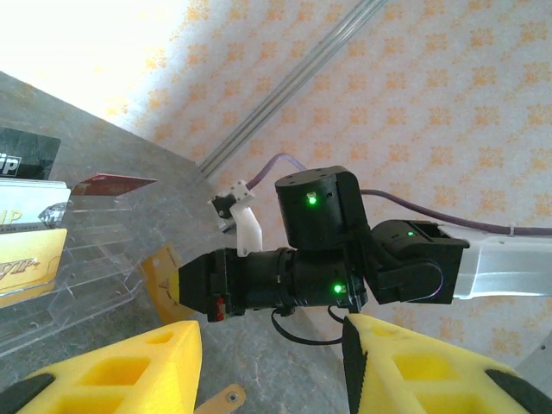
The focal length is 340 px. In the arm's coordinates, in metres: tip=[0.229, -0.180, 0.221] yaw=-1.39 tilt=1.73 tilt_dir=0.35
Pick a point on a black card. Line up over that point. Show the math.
Black card: pixel (28, 153)
Spot straight below the gripper: below the picture
Error right in the picture: about -0.156 m
Error up in the picture: about 0.161 m
Picture right, in the arm's axes = (cos(yaw), sin(yaw)) = (cos(-1.39), sin(-1.39)) = (0.180, -0.984)
Picture up, in the arm's axes = (-sin(yaw), cos(yaw)) = (0.984, 0.180)
Move = error right * picture right + error up * picture up = -0.156 * (0.180, -0.984) + 0.161 * (0.984, 0.180) = (0.130, 0.182) m
Goal = tip + move = (0.229, -0.180) + (0.130, 0.182) = (0.359, 0.002) m
Distance to move = sqrt(0.130^2 + 0.182^2) = 0.224 m
Lined up to begin with (within 0.02 m)? 0.224 >= 0.02, so no
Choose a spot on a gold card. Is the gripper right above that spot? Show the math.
Gold card: pixel (29, 254)
Spot straight below the gripper: below the picture
Error right in the picture: about -0.102 m
Error up in the picture: about 0.144 m
Picture right, in the arm's axes = (cos(yaw), sin(yaw)) = (cos(-1.39), sin(-1.39)) = (0.180, -0.984)
Picture up, in the arm's axes = (-sin(yaw), cos(yaw)) = (0.984, 0.180)
Move = error right * picture right + error up * picture up = -0.102 * (0.180, -0.984) + 0.144 * (0.984, 0.180) = (0.123, 0.126) m
Goal = tip + move = (0.229, -0.180) + (0.123, 0.126) = (0.352, -0.054) m
Distance to move = sqrt(0.123^2 + 0.126^2) = 0.176 m
Lined up (within 0.02 m)? 0.176 >= 0.02, so no
